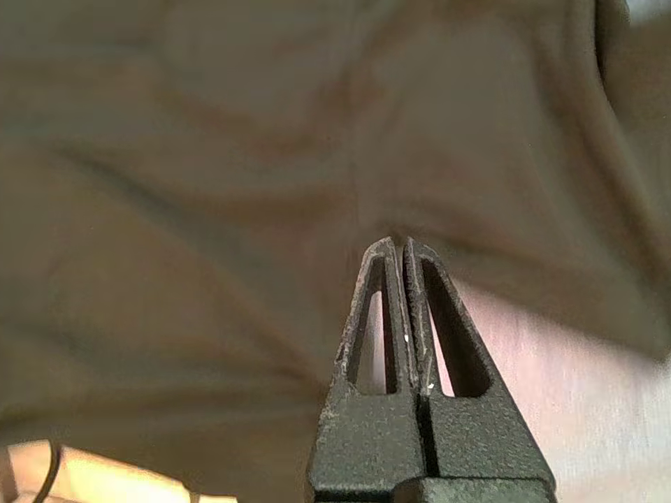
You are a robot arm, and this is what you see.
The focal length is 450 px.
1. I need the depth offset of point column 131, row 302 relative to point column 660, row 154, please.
About 14.7 centimetres.
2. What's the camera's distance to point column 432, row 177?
About 21.8 centimetres.
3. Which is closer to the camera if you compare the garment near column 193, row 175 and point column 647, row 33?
Point column 647, row 33.
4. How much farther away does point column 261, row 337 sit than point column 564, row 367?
About 6.5 centimetres.
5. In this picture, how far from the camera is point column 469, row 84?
About 20.6 centimetres.
